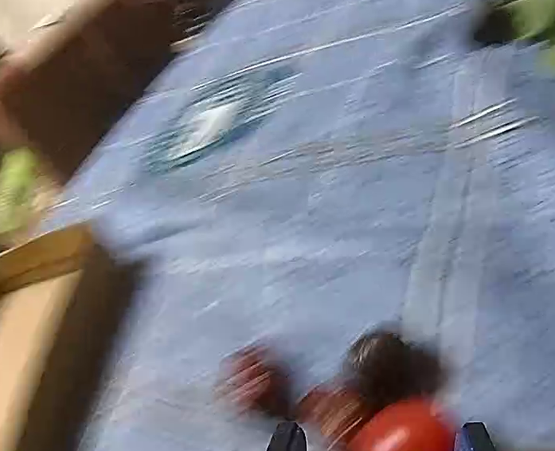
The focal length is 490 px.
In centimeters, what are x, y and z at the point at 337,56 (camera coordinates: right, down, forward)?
(4.0, -13.0, 35.7)

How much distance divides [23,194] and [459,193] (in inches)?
95.32

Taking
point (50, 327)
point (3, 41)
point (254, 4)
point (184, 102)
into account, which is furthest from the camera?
point (3, 41)

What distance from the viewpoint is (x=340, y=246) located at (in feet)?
0.694

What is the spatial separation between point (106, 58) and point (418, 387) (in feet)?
5.475

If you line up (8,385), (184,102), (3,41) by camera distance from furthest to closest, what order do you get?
(3,41) → (184,102) → (8,385)

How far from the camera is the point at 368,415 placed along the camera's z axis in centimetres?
14.1

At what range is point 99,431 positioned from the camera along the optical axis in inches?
8.89

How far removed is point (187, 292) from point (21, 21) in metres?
3.395

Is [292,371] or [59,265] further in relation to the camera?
[59,265]

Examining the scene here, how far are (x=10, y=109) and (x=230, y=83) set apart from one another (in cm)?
124.9

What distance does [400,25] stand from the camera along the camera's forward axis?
0.346 metres

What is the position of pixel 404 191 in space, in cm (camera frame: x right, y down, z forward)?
(5.6, -1.6, 21.4)

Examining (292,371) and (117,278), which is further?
(117,278)

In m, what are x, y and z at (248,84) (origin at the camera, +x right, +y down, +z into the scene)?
(-0.028, -0.121, 0.410)

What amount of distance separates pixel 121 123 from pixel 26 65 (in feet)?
3.707

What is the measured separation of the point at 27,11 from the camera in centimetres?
266.0

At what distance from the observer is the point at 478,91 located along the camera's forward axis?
237 mm

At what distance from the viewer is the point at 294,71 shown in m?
0.378

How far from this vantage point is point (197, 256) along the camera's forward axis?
0.891 feet

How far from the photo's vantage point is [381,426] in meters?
0.122

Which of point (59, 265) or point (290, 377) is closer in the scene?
point (290, 377)

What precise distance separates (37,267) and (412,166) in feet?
0.963
